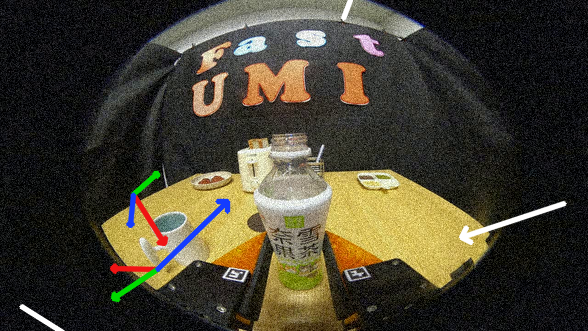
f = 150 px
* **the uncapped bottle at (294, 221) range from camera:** 8.9 centimeters.
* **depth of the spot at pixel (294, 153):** 9.4 centimeters.
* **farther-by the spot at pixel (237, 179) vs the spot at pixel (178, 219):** 42.4 centimeters.
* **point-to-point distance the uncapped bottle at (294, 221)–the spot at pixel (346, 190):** 41.9 centimeters.
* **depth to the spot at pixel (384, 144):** 65.6 centimeters.
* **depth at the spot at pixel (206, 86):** 65.8 centimeters.
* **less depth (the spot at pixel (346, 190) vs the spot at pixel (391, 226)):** The spot at pixel (391, 226).
